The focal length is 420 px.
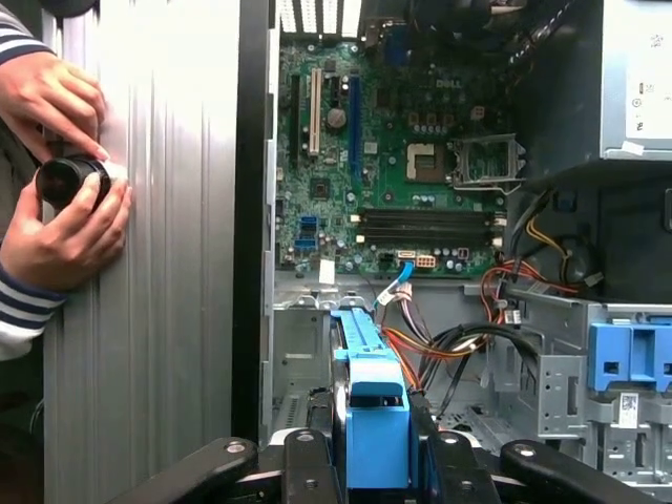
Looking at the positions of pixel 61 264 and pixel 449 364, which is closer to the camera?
pixel 61 264

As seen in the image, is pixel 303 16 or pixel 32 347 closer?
pixel 303 16

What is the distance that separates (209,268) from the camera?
45.2 centimetres

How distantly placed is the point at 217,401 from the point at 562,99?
1.467 ft

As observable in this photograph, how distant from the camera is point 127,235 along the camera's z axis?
1.481 ft

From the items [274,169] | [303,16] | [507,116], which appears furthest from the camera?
[507,116]

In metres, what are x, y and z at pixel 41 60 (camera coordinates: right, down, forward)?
(-0.297, -0.199, 0.414)

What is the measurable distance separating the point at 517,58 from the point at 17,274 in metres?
0.543

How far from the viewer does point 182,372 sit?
1.488 ft

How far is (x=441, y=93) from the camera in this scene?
436 millimetres

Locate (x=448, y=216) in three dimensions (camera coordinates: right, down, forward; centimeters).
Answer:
(11.8, -4.2, 43.4)

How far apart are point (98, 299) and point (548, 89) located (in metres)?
0.502

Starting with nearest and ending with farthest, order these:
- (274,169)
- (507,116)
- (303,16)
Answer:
(274,169)
(303,16)
(507,116)

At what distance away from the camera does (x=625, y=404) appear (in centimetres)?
29.3

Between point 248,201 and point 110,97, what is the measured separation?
289 millimetres

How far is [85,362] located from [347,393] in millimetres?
416

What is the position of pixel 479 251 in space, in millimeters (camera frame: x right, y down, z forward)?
(152, -6, 439)

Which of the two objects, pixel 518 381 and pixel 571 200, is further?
pixel 571 200

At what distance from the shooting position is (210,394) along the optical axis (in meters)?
0.454

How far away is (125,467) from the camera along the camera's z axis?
0.452 metres

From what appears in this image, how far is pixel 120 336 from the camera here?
0.451 m

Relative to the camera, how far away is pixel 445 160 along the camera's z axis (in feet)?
1.432

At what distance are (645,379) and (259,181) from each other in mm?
299
